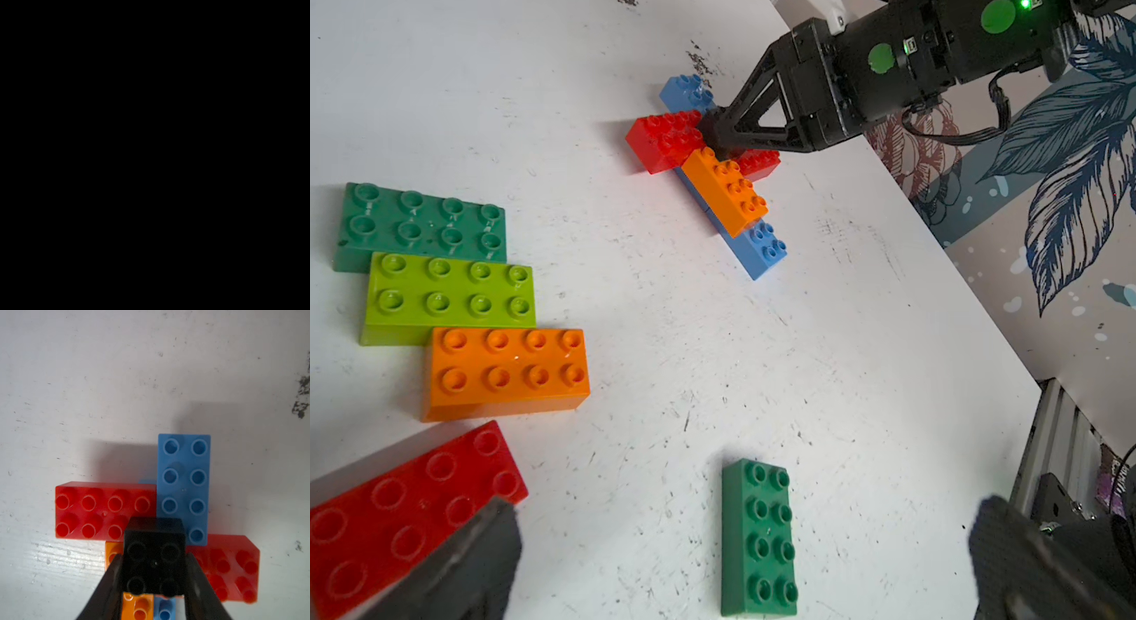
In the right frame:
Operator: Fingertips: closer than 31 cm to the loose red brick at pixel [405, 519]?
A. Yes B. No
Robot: A
